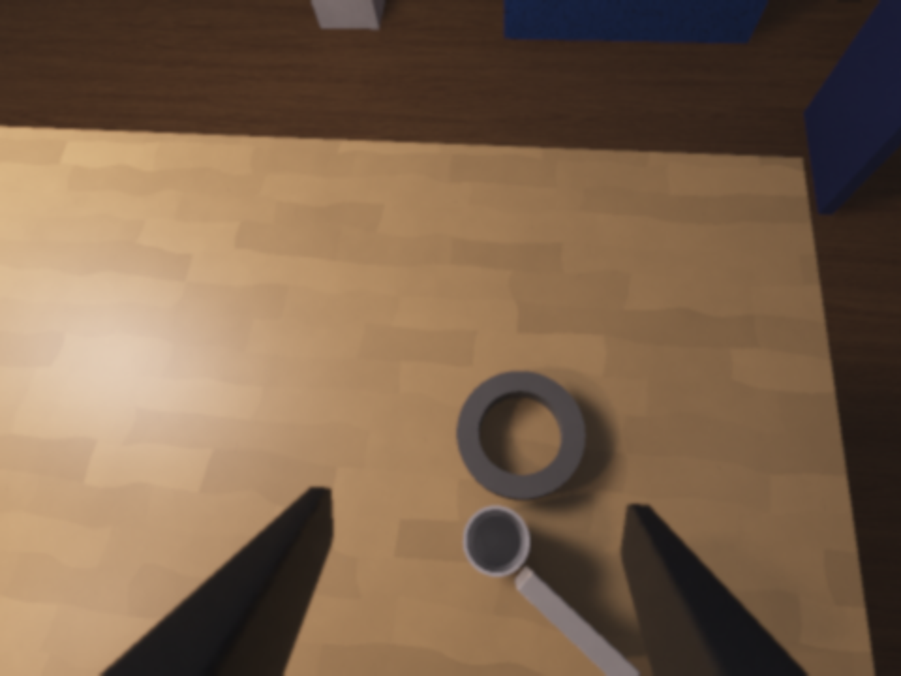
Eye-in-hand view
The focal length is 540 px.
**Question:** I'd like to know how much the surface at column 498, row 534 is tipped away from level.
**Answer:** 0 degrees

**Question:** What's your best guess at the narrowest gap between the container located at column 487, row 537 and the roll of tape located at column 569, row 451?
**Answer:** 1.2 centimetres

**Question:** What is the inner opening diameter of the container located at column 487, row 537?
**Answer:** 4.8 centimetres

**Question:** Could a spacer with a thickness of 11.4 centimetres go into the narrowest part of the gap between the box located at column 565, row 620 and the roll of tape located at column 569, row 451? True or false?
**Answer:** False

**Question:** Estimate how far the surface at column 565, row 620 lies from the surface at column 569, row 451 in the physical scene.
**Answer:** 15.4 centimetres

